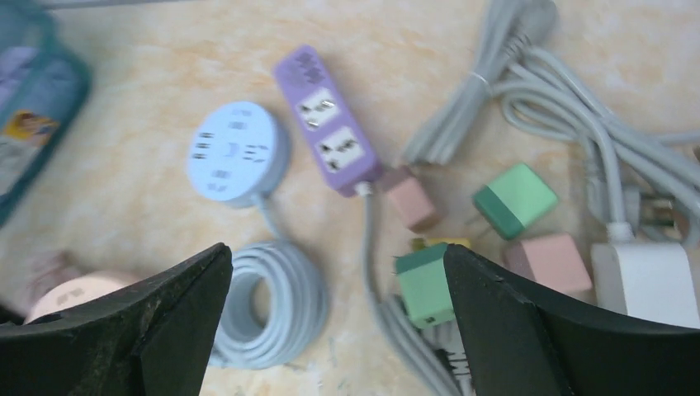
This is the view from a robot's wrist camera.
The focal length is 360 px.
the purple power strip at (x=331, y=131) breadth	48 mm
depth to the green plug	231 mm
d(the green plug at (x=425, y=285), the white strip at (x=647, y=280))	118 mm
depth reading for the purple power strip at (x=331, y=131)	322 mm
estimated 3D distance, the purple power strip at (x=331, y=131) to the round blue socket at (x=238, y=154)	102 mm
